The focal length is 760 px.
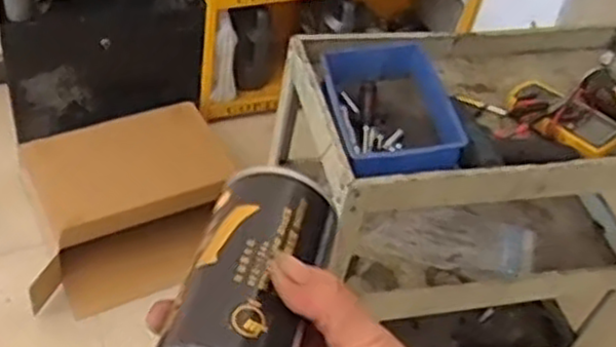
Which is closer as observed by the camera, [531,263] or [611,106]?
[611,106]

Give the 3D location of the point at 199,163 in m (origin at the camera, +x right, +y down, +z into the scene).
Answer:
(-0.294, -0.027, 2.046)

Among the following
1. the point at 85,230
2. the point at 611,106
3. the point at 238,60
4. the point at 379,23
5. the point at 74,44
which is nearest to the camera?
the point at 611,106

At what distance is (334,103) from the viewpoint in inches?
47.27

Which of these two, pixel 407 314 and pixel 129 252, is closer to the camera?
pixel 407 314

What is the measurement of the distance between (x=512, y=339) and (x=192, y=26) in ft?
3.651

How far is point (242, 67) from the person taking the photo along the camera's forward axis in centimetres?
217.8

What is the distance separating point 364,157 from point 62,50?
111.3 cm

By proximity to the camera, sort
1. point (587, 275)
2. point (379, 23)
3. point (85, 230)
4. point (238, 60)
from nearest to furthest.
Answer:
point (587, 275) → point (85, 230) → point (238, 60) → point (379, 23)

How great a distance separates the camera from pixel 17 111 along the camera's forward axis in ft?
6.435

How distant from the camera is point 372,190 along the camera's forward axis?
1.082 meters

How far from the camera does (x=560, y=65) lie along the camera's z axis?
1.469 metres

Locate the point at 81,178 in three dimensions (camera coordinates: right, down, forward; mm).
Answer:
(-579, 12, 1913)

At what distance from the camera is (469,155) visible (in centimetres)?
117.2

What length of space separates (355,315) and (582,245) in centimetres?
134.4

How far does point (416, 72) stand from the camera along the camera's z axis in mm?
1256

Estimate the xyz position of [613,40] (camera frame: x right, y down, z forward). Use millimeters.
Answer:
(579, -255, 1476)

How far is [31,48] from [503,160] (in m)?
1.264

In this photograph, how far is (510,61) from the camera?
1440 mm

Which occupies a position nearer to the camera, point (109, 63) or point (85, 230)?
point (85, 230)

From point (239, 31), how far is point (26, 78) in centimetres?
58.7

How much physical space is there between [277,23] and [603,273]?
1.092 m

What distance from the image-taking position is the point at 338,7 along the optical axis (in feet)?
7.145
